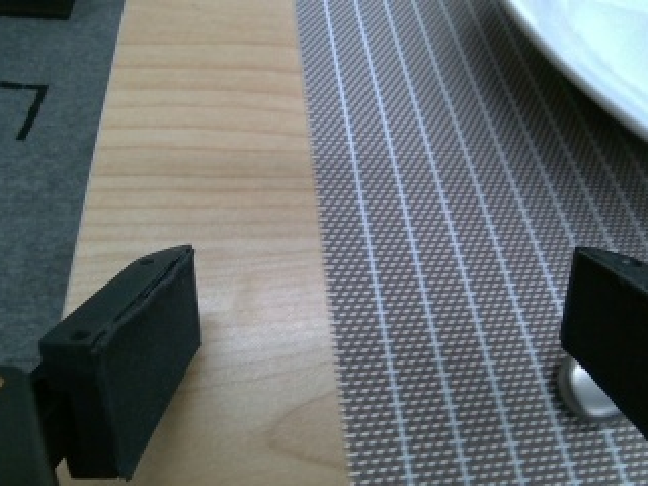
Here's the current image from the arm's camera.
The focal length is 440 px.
Question: distance camera pixel (458,167)
(in metres) Round it.
Answer: ~0.14 m

Question: How far apart, point to point, are pixel (156,61) and pixel (458,167)? (in metres) Round it.
Answer: ~0.11 m

Question: From where this photo was taken, how far away is pixel (442,92)? (in metres) Round it.
Answer: ~0.16 m

Question: Can you estimate how far pixel (118,365) is from pixel (610,33)? (in metres) Round it.
Answer: ~0.21 m

Question: depth from camera for pixel (610,33)
(in metres) Round it.
Answer: ~0.17 m

